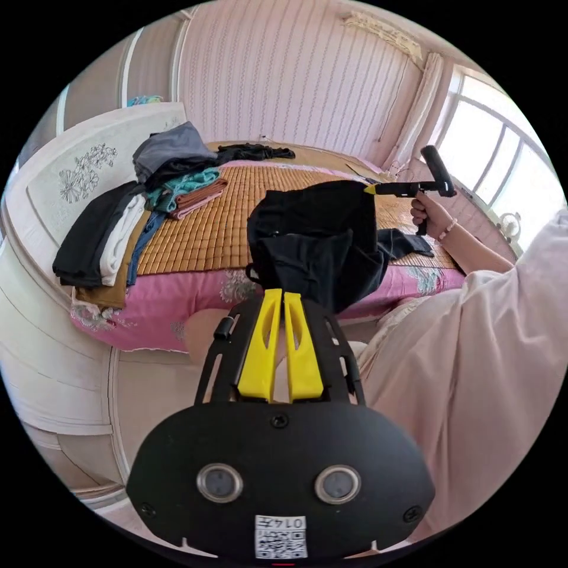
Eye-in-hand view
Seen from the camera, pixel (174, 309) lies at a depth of 42.6 centimeters.
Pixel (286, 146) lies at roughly 158.4 centimeters from the camera.
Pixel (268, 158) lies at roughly 117.2 centimeters from the camera.
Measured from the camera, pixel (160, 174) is 40.2 centimeters away.
